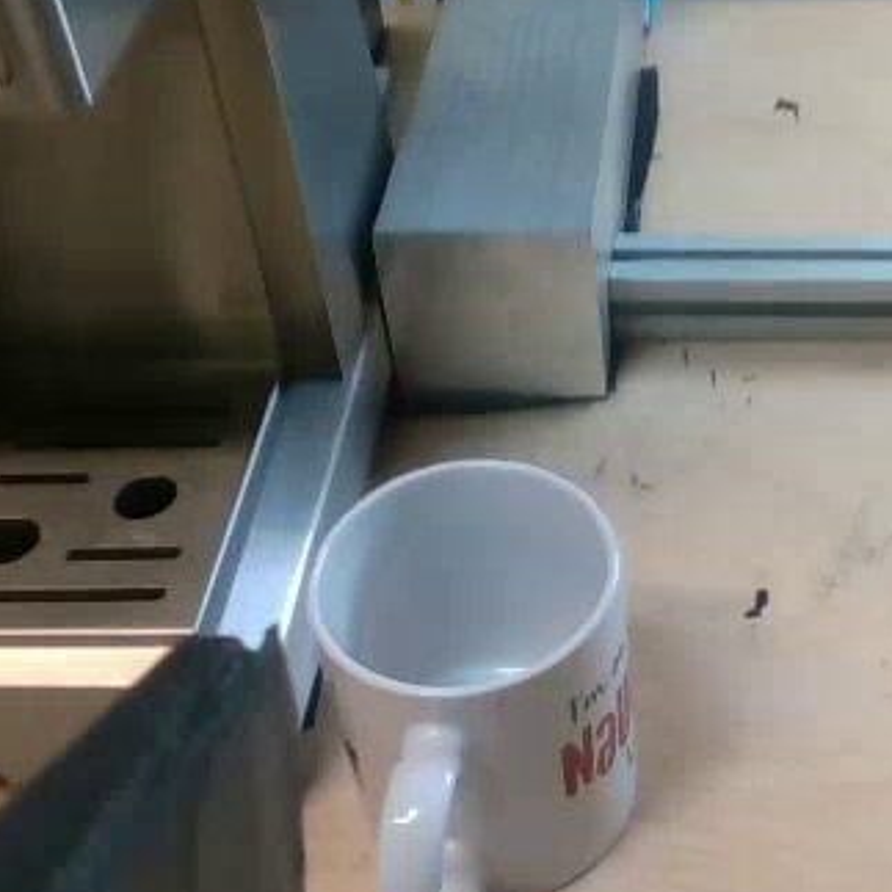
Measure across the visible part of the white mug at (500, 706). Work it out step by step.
True span ≈ 7.4 cm
Endpoints: (349, 742), (629, 677)
Span in pixels = √((629 - 349)² + (742 - 677)²) = 287 px
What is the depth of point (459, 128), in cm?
62.5
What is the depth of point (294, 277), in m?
0.536
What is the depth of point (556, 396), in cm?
62.0
